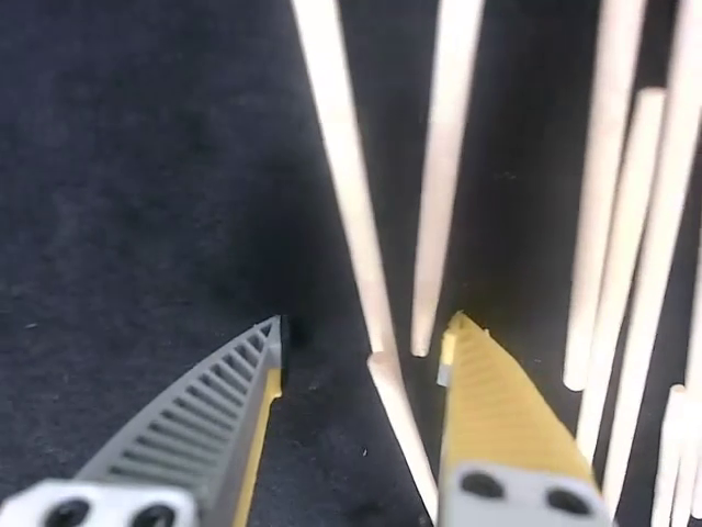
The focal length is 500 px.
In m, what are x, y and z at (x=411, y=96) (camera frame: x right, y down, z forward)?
(0.014, -0.031, 0.098)

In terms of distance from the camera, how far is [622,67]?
9.2 centimetres

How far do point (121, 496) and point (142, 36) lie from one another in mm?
78

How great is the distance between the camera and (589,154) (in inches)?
4.07

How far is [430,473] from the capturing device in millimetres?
174

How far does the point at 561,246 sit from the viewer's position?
118 mm

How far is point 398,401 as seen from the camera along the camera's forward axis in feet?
0.499

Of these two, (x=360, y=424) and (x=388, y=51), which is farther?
(x=360, y=424)

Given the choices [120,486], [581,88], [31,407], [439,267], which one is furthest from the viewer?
[31,407]

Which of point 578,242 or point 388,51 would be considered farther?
point 578,242

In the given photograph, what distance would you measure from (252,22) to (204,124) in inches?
0.88

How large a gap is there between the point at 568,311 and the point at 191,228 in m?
0.097

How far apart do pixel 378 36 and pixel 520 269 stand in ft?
0.212

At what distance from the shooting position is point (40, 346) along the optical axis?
0.139 metres

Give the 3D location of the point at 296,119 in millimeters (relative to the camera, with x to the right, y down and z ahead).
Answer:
(-8, -28, 101)

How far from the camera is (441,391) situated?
14.9 cm

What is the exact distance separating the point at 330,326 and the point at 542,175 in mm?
64

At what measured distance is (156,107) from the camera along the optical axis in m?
0.099

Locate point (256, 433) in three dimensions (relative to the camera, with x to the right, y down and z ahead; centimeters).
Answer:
(-1.7, 3.6, 10.3)

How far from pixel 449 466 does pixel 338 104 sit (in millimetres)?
69

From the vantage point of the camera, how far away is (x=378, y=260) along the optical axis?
0.121 meters

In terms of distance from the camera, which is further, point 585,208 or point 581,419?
point 581,419

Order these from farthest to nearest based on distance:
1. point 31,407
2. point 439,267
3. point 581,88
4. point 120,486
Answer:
point 31,407 > point 439,267 > point 581,88 > point 120,486
